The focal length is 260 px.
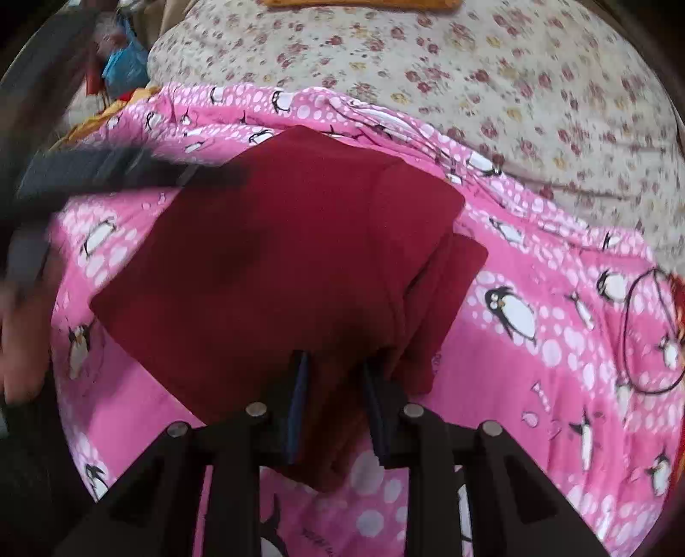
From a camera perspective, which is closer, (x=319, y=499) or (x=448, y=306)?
(x=319, y=499)

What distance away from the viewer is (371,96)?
0.310 metres

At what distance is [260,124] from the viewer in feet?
1.246

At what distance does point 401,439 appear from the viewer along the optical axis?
68 millimetres

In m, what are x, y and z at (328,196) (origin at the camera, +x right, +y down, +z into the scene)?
(-0.002, -0.058, 0.150)

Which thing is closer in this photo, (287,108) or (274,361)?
(274,361)

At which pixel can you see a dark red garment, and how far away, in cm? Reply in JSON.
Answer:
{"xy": [274, 256], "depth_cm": 13.3}

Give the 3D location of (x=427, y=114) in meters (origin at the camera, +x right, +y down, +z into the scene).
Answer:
(0.137, -0.255, 0.292)

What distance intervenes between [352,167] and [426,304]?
0.373 ft

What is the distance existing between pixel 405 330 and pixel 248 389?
75mm

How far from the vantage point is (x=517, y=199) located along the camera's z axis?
274 mm

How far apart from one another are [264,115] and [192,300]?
1.265ft

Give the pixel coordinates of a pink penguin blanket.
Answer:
(556,364)

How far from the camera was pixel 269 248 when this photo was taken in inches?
5.33

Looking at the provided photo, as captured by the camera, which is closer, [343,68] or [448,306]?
[448,306]

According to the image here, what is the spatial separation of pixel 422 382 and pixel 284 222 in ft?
0.369

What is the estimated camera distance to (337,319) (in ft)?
0.373

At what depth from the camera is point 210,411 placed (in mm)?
106

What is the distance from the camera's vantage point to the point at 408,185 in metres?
0.166
